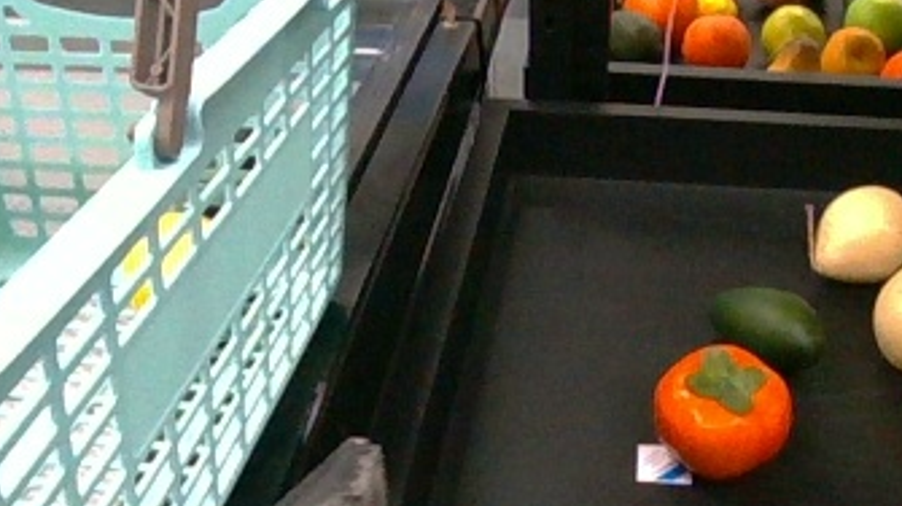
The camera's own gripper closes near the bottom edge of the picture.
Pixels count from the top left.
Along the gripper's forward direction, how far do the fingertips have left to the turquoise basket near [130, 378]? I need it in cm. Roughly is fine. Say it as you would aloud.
eighteen centimetres

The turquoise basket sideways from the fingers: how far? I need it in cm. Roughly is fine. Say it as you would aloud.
fourteen centimetres to the left

